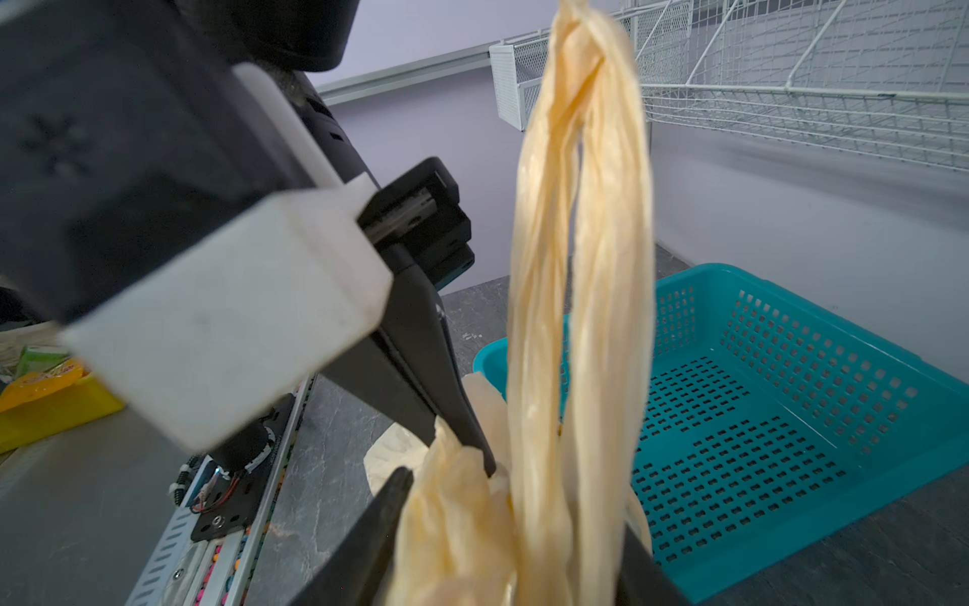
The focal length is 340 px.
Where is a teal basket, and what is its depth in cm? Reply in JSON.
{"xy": [786, 419], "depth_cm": 36.8}
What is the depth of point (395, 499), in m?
0.077
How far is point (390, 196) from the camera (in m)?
0.118
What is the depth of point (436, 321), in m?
0.117
